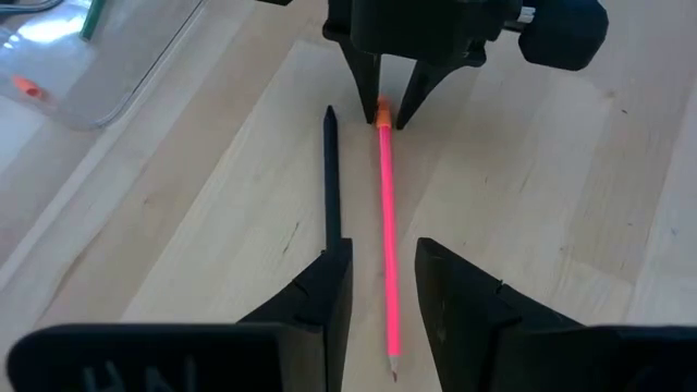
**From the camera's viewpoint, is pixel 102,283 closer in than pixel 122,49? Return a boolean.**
True

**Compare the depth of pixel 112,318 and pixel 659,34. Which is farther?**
Pixel 659,34.

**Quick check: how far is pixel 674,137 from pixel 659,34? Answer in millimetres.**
~88 millimeters.

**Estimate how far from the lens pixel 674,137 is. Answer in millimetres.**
~244 millimeters.

